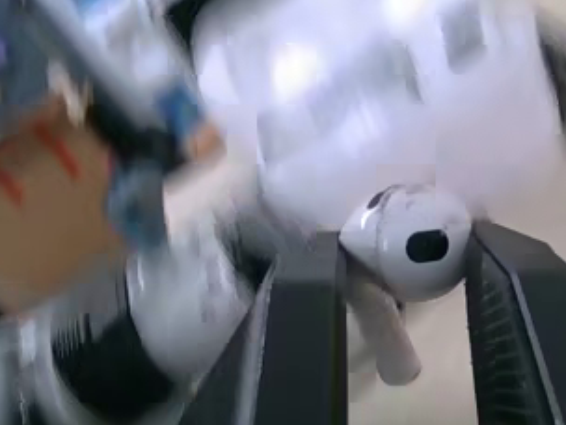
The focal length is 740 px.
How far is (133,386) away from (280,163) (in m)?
0.180

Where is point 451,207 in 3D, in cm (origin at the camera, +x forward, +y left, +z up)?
(9.5, -2.2, 0.1)

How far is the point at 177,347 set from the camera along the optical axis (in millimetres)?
277

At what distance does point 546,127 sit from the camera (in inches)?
4.68

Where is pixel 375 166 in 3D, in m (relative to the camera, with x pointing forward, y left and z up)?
(0.126, -0.016, 0.008)

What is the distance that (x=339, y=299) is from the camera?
7.6cm

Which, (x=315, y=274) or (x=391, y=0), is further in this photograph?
(x=391, y=0)

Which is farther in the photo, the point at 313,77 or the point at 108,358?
the point at 108,358

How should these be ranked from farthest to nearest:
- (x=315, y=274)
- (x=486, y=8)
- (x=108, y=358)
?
(x=108, y=358) → (x=486, y=8) → (x=315, y=274)

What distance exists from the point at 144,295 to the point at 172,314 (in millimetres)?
14

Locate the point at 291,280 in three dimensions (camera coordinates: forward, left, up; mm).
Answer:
(79, -1, -7)

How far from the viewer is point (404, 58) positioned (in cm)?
12.3

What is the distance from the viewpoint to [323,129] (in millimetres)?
127

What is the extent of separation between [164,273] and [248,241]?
34 mm

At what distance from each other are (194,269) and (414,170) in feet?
0.538

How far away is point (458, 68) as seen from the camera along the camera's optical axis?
12.1cm

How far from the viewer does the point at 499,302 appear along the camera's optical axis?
0.077 metres

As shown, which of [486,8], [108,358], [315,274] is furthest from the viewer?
[108,358]

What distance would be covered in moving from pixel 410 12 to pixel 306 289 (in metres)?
0.066

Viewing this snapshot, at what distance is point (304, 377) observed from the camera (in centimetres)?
6.6

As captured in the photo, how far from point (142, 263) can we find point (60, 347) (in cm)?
4.3

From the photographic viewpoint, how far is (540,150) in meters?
0.120
